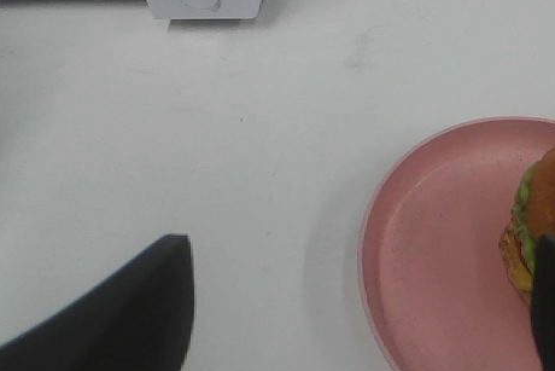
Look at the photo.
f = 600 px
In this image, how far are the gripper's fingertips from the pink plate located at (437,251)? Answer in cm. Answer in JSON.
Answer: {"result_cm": 26.8}
